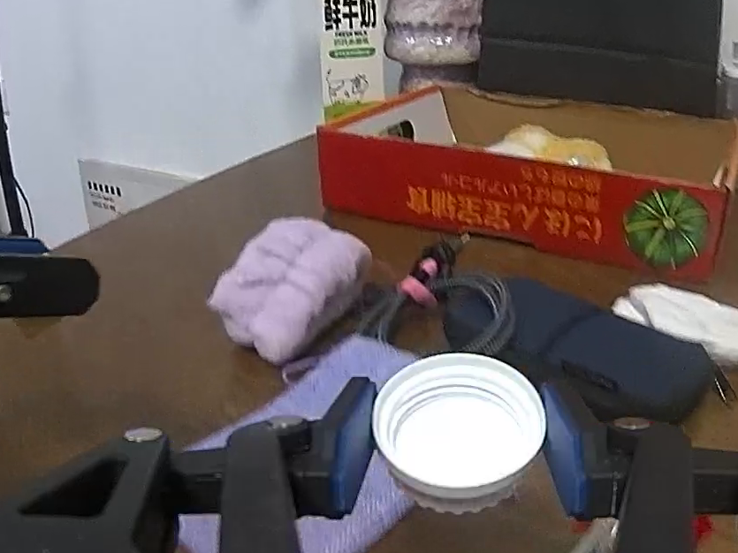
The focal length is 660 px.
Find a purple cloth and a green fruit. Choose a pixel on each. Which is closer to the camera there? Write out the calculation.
Purple cloth: at (297, 277), depth ≈ 34.7 cm
Green fruit: at (665, 225), depth ≈ 43.2 cm
Comparison: 34.7 < 43.2
Closer: purple cloth
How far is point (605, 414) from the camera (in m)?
0.288
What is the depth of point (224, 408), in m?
0.304
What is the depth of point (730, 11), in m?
0.667
